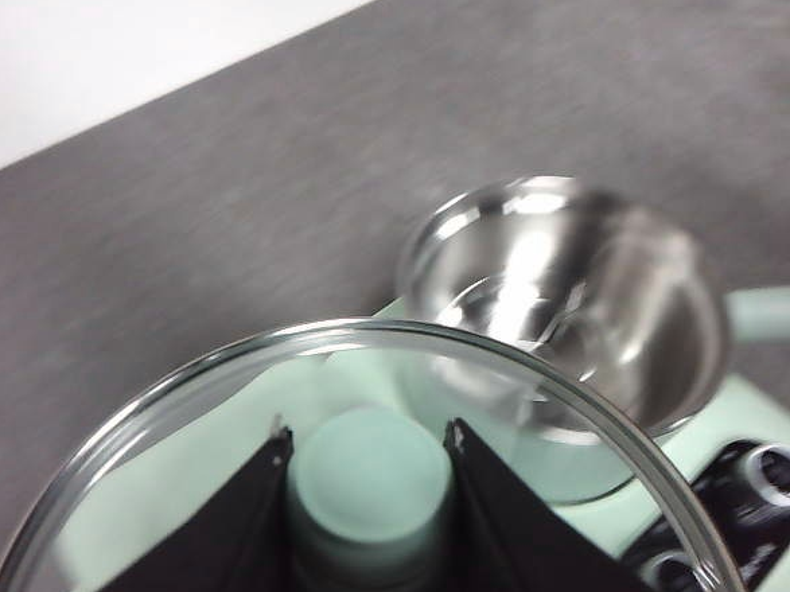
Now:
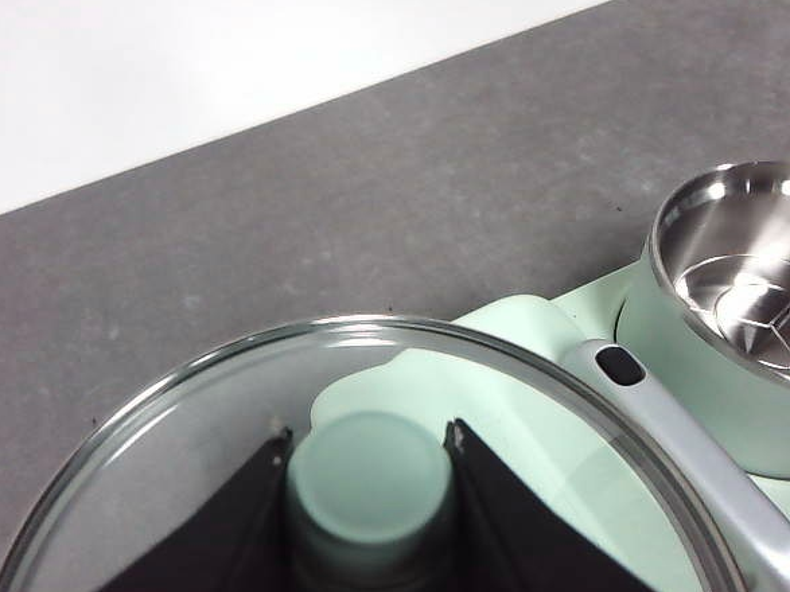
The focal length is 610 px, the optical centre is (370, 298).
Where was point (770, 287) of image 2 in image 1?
[537, 301]
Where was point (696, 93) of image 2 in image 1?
[474, 88]
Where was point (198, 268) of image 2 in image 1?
out of view
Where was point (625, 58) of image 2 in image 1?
[405, 56]
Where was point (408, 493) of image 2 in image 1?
moved
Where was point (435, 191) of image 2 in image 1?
[219, 223]
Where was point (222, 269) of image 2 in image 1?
out of view
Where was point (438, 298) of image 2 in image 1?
[228, 347]
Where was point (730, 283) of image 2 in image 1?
[500, 302]
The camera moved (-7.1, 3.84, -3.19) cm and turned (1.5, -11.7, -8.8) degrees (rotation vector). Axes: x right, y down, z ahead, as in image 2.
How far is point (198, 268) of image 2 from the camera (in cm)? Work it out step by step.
Same point in image 1: out of view, so can't triangulate
Depth by eye ≈ 52.7 cm
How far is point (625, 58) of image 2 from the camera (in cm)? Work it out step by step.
Same point in image 1: (405, 56)
Lens distortion: small
Without the rotation = (405, 56) rotated by (-1.5, 11.7, 8.8) degrees = (569, 83)
Shift in x = 569 - 625 = -56 px
Pixels from centre = 569 - 370 = 199 px
Depth = (focal length · move right - pixels from centre · move ahead) / shift = (610 · (-7.1) - 199 · (-3.19)) / (-56) = (-4331 - (-634.81)) / (-56) = -3696.19 / (-56) = 66.0 cm
